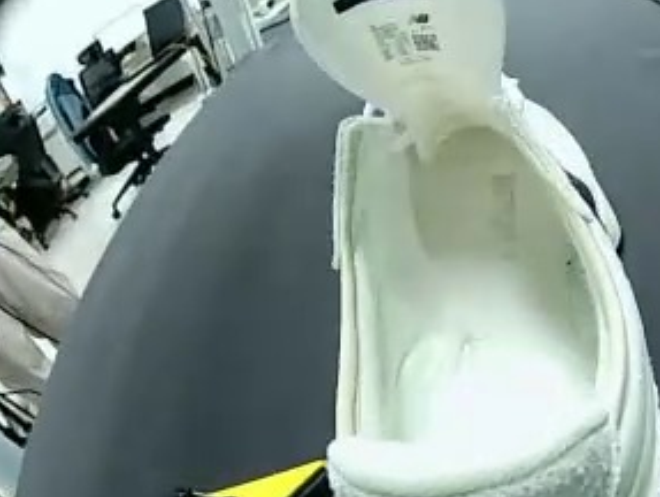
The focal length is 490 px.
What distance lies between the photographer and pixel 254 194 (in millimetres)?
421

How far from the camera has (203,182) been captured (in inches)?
19.88

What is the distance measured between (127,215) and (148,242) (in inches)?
5.03

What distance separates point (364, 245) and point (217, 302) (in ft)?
0.662

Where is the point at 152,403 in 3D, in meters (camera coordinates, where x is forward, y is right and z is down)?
(0.288, -0.121, 0.092)

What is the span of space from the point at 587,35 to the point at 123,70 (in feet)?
16.560

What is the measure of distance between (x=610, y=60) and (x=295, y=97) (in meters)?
0.362

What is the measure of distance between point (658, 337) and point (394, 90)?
144 millimetres

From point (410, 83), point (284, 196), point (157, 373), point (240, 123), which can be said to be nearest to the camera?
point (410, 83)

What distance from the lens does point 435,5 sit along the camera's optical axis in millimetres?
138

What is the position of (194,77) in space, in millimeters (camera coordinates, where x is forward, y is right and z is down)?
(4873, -1574, -1794)

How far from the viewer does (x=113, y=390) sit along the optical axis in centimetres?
32.2

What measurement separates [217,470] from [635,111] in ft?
1.125

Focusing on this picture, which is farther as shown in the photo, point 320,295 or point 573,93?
point 573,93

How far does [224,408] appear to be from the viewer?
0.253m

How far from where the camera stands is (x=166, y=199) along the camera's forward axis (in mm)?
530

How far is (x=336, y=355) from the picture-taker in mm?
241

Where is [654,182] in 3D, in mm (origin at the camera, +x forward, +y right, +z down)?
(222, 175, -41)

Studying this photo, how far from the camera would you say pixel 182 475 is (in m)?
0.235

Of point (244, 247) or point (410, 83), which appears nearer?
point (410, 83)

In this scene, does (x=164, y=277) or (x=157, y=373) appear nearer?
(x=157, y=373)

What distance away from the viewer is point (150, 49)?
6.679ft

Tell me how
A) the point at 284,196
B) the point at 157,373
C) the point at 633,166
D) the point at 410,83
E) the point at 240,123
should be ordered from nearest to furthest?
the point at 410,83 < the point at 633,166 < the point at 157,373 < the point at 284,196 < the point at 240,123
